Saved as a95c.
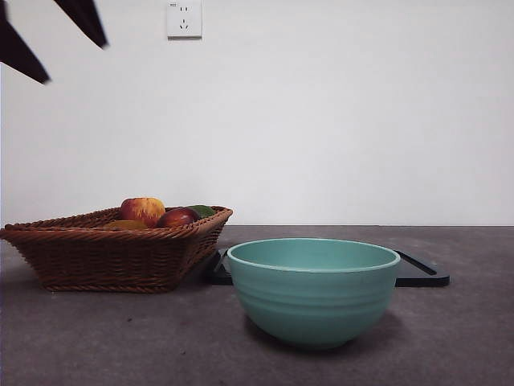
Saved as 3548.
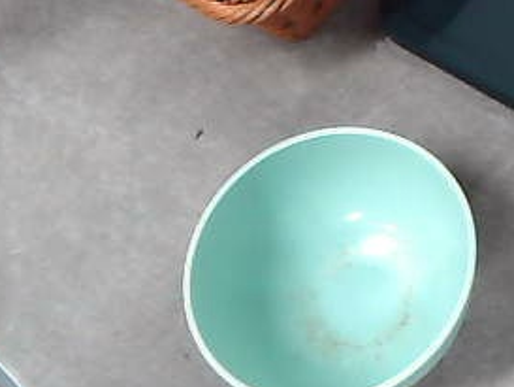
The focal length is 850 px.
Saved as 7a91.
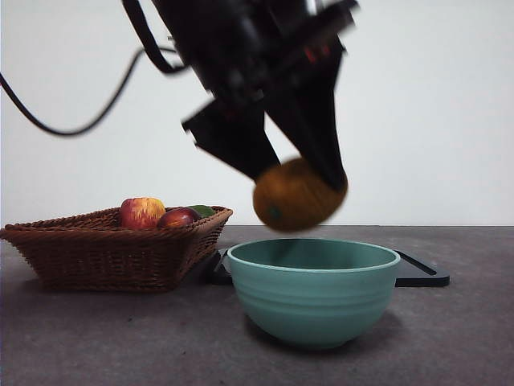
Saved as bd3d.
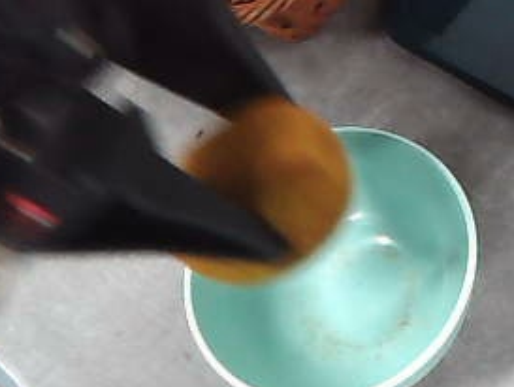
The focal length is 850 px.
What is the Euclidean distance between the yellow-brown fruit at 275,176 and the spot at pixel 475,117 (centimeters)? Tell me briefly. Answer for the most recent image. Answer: Around 17.5 cm.
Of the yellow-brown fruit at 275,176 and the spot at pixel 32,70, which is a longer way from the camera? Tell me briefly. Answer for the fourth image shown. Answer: Looks like the yellow-brown fruit at 275,176.
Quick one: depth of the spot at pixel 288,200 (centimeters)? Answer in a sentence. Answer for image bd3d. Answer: It's 25.6 cm away.
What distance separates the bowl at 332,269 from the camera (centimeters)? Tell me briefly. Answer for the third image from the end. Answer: Depth: 38.5 cm.
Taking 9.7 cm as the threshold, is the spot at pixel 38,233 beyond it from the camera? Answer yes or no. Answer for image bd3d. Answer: yes
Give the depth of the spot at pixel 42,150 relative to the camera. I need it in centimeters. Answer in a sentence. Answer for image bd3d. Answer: Its depth is about 20.6 cm.
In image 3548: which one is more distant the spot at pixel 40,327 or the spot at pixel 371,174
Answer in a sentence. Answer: The spot at pixel 40,327 is the farther one.
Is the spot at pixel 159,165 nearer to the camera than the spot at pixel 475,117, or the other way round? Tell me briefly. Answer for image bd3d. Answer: The spot at pixel 159,165, I think.
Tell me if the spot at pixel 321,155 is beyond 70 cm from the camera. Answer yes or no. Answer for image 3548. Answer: no
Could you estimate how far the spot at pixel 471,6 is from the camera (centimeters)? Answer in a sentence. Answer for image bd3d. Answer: The spot at pixel 471,6 sits about 42.4 cm away.
